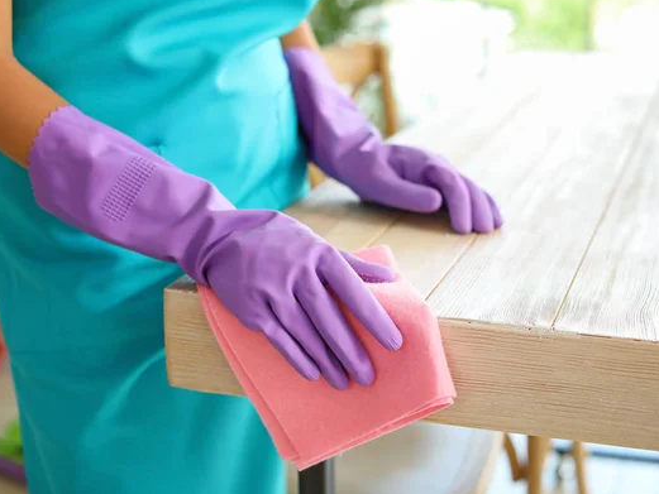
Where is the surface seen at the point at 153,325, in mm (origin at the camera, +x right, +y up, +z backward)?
(-183, -82, -945)

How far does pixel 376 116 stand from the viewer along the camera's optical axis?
348 centimetres

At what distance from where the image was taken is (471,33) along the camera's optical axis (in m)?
3.67

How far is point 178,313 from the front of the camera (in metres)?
0.77

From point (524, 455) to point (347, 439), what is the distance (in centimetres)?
144

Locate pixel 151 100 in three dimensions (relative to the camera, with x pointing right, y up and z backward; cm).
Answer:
(-18, 15, -92)

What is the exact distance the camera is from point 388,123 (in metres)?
2.15

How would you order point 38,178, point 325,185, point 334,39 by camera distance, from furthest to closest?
1. point 334,39
2. point 325,185
3. point 38,178

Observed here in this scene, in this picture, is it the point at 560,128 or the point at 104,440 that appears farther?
the point at 560,128

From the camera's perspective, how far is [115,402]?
945 millimetres

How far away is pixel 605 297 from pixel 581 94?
920 millimetres

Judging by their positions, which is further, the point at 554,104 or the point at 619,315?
the point at 554,104

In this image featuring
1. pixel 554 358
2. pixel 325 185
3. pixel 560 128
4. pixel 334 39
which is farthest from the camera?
pixel 334 39

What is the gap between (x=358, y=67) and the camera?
1.96m

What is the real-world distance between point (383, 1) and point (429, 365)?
288 centimetres

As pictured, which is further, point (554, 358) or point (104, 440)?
point (104, 440)

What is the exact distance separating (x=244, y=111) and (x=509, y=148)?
450mm

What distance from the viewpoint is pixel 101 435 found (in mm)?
952

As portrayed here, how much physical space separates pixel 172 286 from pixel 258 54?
0.36m

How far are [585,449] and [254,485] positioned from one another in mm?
907

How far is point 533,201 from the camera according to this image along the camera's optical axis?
105 centimetres

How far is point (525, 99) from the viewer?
1581 millimetres

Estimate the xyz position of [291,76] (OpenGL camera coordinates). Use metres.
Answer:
(-0.05, 0.22, -1.15)
